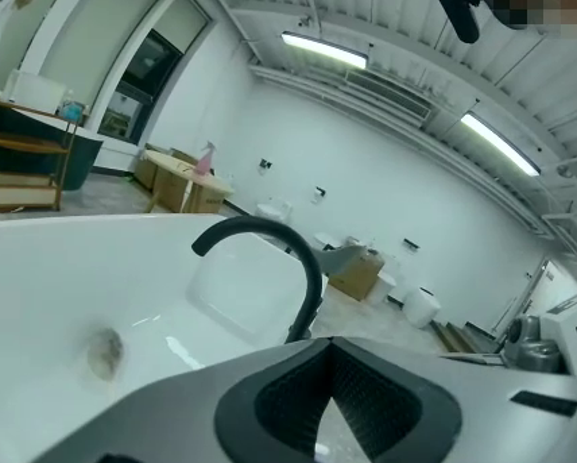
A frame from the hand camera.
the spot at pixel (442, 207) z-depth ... 2686 millimetres
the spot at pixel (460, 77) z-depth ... 1242 millimetres
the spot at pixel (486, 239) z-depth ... 2453 millimetres
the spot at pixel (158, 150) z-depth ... 2394 millimetres
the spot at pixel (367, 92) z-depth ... 2408 millimetres
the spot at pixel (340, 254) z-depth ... 1234 millimetres
